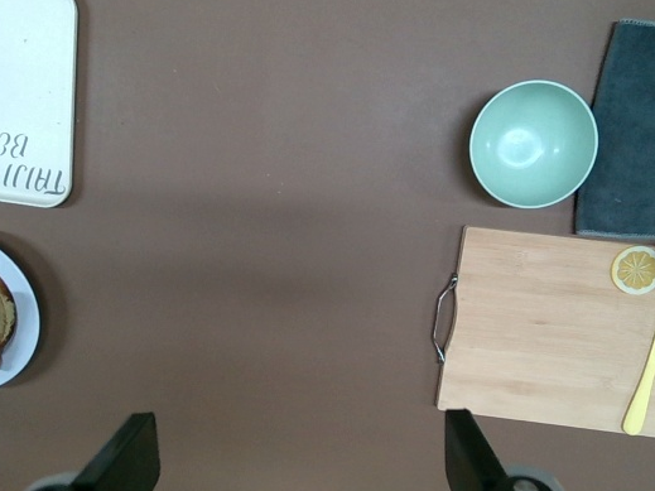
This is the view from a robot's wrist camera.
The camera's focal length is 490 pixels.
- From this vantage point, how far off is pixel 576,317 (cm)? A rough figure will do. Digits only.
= 58
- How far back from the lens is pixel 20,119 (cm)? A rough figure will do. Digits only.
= 60
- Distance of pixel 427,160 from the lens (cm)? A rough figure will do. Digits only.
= 57
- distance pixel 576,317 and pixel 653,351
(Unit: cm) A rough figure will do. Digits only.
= 10
